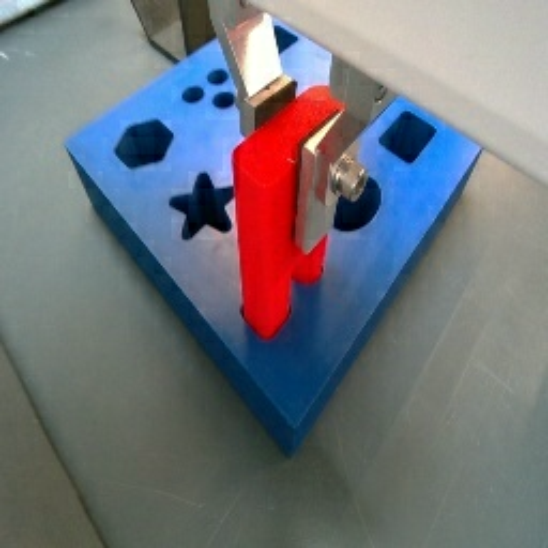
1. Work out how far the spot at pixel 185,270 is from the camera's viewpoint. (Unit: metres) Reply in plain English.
Close to 0.198 m.
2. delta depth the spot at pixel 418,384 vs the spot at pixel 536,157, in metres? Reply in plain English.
Just about 0.159 m.
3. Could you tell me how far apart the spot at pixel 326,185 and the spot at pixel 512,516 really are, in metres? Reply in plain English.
They're about 0.185 m apart.
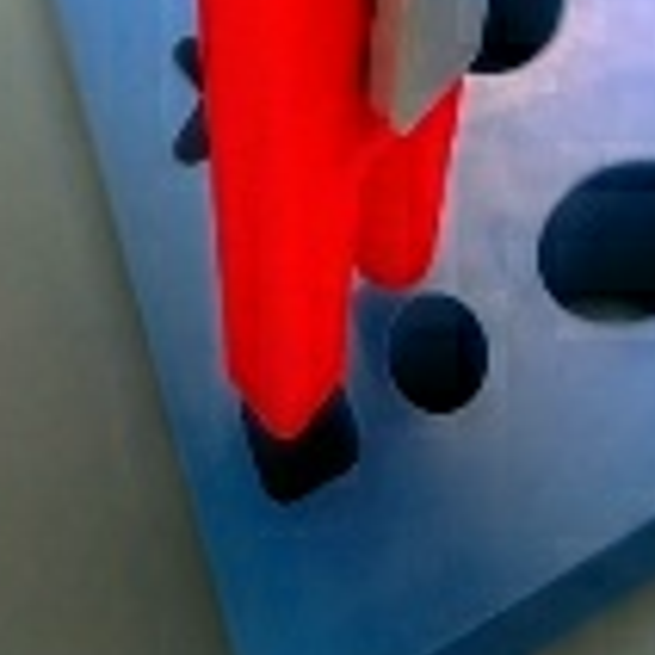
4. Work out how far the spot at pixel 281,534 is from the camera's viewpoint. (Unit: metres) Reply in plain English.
Close to 0.206 m.
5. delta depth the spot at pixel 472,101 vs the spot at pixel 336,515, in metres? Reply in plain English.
Just about 0.037 m.
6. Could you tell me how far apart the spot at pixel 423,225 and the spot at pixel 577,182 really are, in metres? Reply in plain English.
They're about 0.061 m apart.
